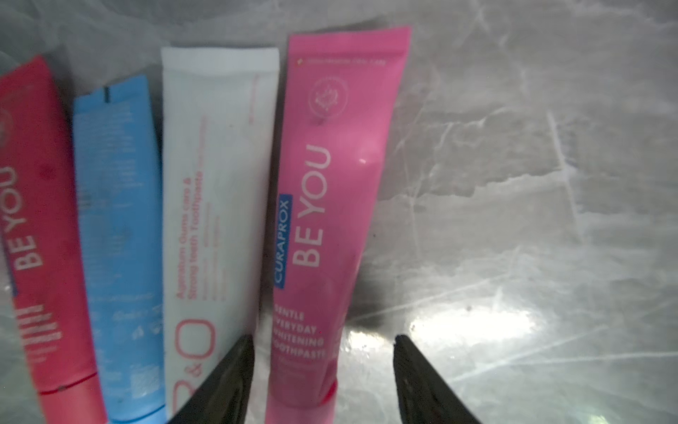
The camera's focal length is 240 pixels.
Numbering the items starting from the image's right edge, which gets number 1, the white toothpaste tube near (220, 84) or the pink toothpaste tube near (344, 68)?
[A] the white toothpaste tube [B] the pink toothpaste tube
[B] the pink toothpaste tube
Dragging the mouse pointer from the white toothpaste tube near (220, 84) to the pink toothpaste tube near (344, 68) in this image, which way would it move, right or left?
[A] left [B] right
[B] right
